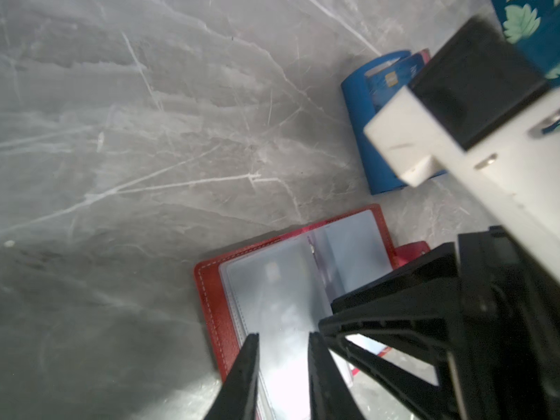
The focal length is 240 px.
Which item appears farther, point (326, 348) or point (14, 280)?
point (14, 280)

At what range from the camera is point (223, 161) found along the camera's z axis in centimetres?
16.1

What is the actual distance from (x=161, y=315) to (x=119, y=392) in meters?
0.04

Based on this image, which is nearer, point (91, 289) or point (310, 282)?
point (91, 289)

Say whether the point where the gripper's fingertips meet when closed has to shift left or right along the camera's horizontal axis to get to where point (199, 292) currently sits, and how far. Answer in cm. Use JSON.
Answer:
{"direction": "left", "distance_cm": 4.8}

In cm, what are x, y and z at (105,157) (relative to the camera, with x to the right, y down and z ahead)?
(-9.8, -2.8, 13.5)

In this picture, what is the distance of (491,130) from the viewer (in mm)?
81

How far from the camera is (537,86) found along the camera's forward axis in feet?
0.24

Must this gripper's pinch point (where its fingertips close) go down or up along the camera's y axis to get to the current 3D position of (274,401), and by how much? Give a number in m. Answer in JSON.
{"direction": "down", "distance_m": 0.057}

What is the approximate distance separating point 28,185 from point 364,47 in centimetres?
29.7

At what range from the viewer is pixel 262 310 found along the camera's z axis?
0.490ft

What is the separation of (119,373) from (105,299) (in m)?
0.04

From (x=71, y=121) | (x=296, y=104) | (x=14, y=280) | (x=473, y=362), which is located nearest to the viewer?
(x=473, y=362)

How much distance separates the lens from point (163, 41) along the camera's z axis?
6.43 inches

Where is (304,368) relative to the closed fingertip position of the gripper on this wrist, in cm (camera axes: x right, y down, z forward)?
(1.4, 4.5, 5.8)

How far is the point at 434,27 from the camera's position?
0.33 m

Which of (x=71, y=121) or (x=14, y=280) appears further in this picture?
(x=71, y=121)

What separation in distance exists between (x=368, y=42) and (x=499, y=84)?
0.733 ft

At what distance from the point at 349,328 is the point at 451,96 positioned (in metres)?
0.11

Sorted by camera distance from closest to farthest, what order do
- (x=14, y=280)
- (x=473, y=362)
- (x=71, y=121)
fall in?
(x=473, y=362), (x=14, y=280), (x=71, y=121)

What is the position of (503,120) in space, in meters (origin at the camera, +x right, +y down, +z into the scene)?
(0.078, -0.029, 0.079)

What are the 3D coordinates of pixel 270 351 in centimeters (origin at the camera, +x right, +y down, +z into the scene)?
(-0.6, 8.3, 14.6)

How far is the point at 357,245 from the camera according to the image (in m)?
0.19

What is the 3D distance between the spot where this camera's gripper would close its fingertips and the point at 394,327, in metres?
0.05

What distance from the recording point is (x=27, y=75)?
129 mm

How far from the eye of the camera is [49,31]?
0.14 m

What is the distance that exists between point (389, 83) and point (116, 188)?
0.22 meters
